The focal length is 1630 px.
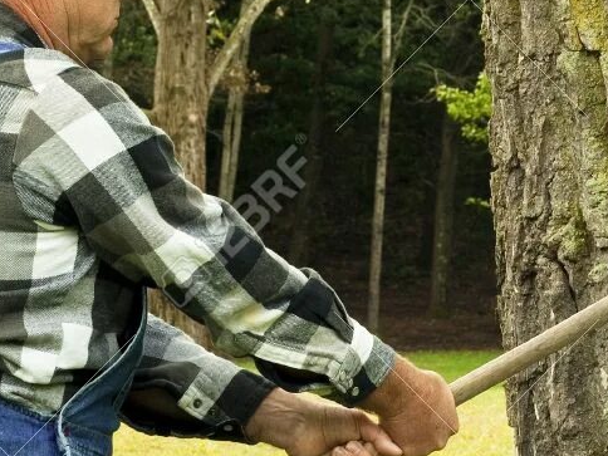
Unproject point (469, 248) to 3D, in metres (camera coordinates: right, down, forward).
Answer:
(3.73, 0.46, 36.83)

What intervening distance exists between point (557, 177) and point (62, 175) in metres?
0.94

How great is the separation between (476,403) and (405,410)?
13.0 meters

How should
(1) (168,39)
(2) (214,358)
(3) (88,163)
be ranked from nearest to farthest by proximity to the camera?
(3) (88,163), (2) (214,358), (1) (168,39)

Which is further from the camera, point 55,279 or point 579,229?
point 579,229

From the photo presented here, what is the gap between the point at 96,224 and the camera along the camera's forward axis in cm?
230

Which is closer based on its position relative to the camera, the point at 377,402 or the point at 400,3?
the point at 377,402

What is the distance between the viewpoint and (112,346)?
7.94ft

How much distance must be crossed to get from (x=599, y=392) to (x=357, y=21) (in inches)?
1202

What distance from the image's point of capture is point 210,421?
9.37ft

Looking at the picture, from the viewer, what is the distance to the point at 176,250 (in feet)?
7.53

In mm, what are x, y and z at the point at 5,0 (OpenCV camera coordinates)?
(-448, -343, 2509)

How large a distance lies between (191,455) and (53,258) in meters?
9.64

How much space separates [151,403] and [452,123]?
31075 mm

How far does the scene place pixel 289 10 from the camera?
109 feet

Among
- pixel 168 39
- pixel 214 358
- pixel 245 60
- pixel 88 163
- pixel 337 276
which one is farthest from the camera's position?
pixel 337 276

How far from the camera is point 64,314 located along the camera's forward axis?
2347mm

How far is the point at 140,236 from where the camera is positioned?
229cm

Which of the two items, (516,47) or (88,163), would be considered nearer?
(88,163)

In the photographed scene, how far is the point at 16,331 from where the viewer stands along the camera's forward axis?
7.57ft

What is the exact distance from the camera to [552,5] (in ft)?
9.22

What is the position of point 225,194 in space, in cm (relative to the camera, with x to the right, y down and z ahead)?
(-131, -58, 2780)

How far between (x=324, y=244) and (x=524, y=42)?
33036 millimetres
